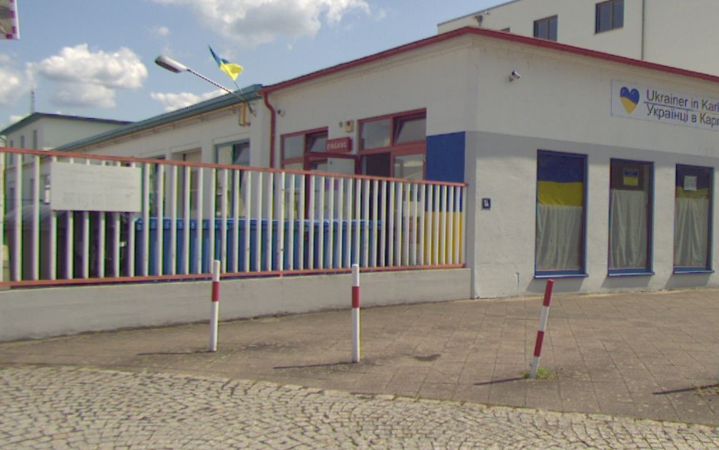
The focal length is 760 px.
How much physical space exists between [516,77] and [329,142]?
16.8 feet

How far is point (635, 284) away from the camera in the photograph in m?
15.1

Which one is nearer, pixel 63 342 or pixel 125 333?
pixel 63 342

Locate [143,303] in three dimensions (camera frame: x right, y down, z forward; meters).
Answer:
(-2.51, 0.89, 9.36)

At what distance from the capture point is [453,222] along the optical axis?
1360 centimetres

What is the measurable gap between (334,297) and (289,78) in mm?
8368

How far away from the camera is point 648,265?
15.3 m

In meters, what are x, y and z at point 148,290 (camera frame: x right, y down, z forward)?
(-2.46, 0.75, 9.40)

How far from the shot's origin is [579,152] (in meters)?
14.4

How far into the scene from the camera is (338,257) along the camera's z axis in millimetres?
11531

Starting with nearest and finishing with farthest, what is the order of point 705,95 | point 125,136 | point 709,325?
point 709,325
point 705,95
point 125,136

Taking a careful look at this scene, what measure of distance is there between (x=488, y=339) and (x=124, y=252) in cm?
451

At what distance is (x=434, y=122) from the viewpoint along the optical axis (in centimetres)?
1415

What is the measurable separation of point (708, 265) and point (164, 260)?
39.2ft

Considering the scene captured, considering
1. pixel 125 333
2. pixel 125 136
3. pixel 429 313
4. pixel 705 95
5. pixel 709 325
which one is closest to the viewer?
pixel 125 333

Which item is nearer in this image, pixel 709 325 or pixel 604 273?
pixel 709 325

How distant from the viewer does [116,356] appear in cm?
772

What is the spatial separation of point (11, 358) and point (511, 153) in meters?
8.76

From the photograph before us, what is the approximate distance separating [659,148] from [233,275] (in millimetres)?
9513

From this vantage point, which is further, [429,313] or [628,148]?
[628,148]

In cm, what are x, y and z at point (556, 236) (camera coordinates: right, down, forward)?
(380, 21, 1428)

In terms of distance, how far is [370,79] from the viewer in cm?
1610

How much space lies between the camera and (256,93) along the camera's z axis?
791 inches
